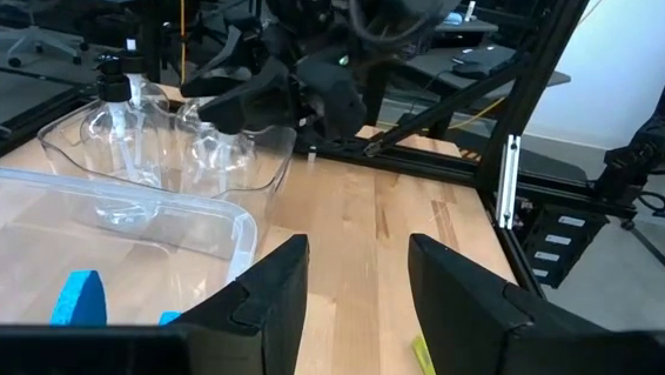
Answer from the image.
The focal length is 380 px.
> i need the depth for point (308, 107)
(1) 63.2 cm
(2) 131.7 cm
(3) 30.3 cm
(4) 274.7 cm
(3) 30.3 cm
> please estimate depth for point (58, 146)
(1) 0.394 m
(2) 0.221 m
(1) 0.394 m
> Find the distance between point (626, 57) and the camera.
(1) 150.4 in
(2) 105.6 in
(2) 105.6 in
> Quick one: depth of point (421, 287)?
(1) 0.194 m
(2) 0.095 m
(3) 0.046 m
(2) 0.095 m
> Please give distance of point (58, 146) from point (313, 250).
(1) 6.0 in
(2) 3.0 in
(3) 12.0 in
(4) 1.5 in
(3) 12.0 in
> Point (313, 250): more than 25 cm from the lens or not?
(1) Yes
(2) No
(1) Yes
